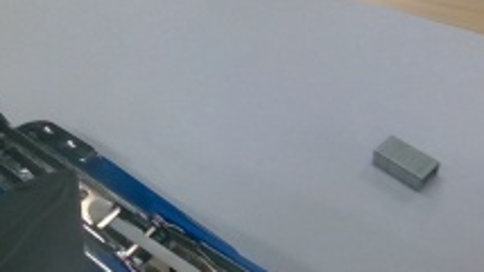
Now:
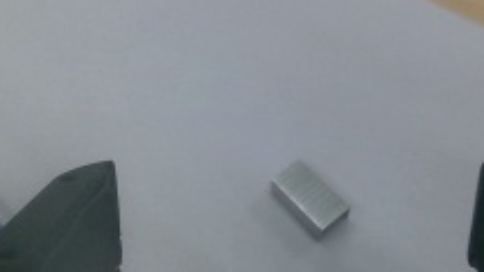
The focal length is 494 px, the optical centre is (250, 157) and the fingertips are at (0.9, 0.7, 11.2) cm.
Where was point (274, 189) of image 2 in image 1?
[377, 155]
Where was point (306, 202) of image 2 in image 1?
[404, 162]
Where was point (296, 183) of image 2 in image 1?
[393, 150]
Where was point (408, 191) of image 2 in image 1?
[480, 151]
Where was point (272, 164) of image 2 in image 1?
[370, 139]
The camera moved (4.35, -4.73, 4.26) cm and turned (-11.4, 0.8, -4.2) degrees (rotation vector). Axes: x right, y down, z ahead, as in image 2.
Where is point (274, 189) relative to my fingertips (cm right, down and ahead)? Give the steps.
Match in image 1: (377, 155)
Lens distortion: small
With the camera's turn undone = (377, 155) rotated by (11.4, -0.8, 4.2) degrees = (375, 65)
Disparity in y = 65 - 189 = -124 px
Pixels from centre = 65 - 157 = -92 px
Depth = (focal length × move down - pixels from centre × move ahead) / disparity = (494 × (-4.73) - (-92) × 4.26) / (-124) = (-2336.62 - (-391.92)) / (-124) = -1944.7 / (-124) = 15.7 cm
Right of the camera = (x - centre x) × depth / focal length = (274 - 250) × 15.7 / 494 = 0.8 cm
Down from the camera = (y - centre y) × depth / focal length = (189 - 157) × 15.7 / 494 = 1.0 cm
From the fingertips = (right, down, depth) - fingertips = (0.8, 1.0, 15.7) - (0.9, 0.7, 11.2) = (-0.1, 0.3, 4.5) cm
Would the fingertips close on that exact spot? no
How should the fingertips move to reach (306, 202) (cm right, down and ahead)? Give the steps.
Match in image 1: (404, 162)
Lens distortion: small
With the camera's turn undone = (404, 162) rotated by (11.4, -0.8, 4.2) degrees = (402, 74)
Disparity in y = 74 - 202 = -128 px
Pixels from centre = 74 - 157 = -83 px
Depth = (focal length × move down - pixels from centre × move ahead) / disparity = (494 × (-4.73) - (-83) × 4.26) / (-128) = (-2336.62 - (-353.58)) / (-128) = -1983.04 / (-128) = 15.5 cm
Right of the camera = (x - centre x) × depth / focal length = (306 - 250) × 15.5 / 494 = 1.8 cm
Down from the camera = (y - centre y) × depth / focal length = (202 - 157) × 15.5 / 494 = 1.4 cm
From the fingertips = (right, down, depth) - fingertips = (1.8, 1.4, 15.5) - (0.9, 0.7, 11.2) = (0.9, 0.7, 4.3) cm
Would the fingertips close on that exact spot? no
